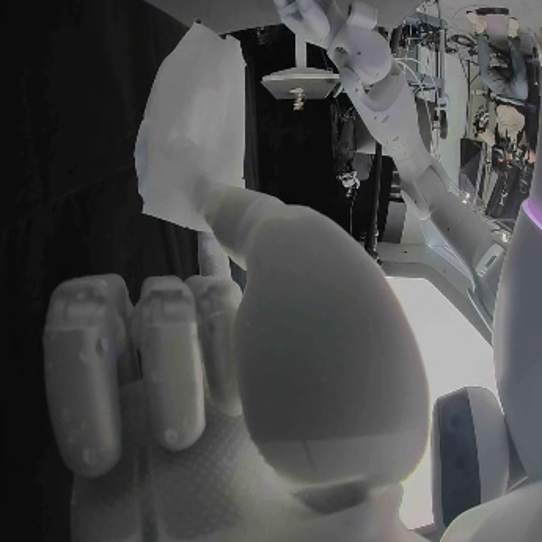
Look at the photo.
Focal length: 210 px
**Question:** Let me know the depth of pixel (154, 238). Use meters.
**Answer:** 0.83

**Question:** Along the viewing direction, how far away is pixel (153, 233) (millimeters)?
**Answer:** 816

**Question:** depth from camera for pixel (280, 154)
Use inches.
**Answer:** 101

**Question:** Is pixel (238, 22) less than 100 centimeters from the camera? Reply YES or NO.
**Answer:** YES

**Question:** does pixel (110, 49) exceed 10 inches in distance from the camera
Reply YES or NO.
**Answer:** YES

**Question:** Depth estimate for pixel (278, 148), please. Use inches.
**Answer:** 99

